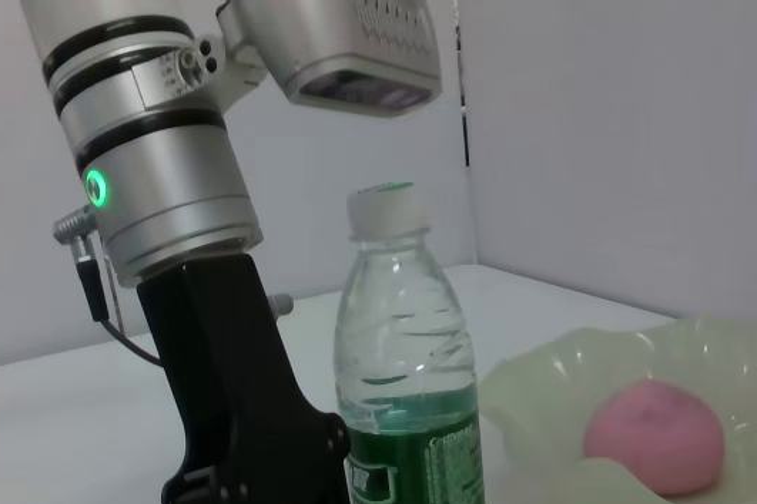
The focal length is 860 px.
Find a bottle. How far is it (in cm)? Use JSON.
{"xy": [409, 392], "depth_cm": 34.7}
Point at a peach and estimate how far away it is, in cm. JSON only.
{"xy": [652, 436], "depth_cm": 42.5}
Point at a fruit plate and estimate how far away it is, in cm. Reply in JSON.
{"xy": [558, 373], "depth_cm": 50.1}
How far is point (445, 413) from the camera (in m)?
0.349
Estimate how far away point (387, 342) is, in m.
0.346
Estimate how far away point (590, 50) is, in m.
0.736
